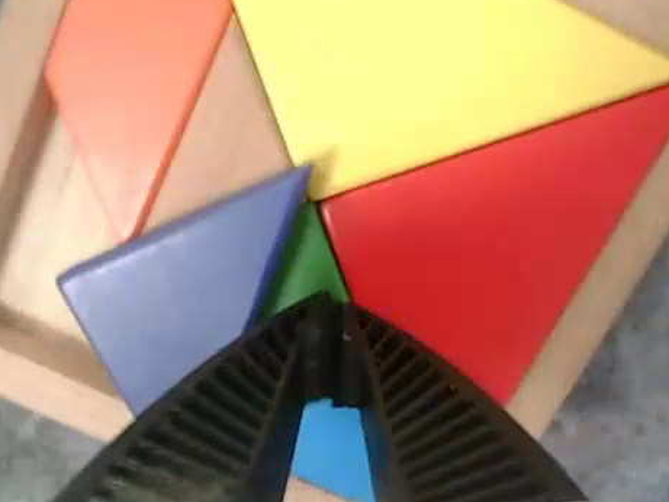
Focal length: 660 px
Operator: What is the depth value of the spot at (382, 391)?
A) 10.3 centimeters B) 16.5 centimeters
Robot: A
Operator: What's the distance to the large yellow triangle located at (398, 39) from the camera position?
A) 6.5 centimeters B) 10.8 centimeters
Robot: B
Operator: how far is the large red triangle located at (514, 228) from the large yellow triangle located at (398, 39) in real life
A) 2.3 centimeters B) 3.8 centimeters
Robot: B
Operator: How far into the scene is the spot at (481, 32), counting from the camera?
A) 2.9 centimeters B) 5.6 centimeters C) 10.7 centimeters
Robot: C
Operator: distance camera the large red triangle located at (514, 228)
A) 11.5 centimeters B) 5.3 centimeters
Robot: A
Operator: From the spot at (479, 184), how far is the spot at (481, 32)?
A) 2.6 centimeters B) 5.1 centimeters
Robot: A
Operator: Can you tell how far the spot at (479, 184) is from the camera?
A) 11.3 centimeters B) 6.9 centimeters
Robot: A
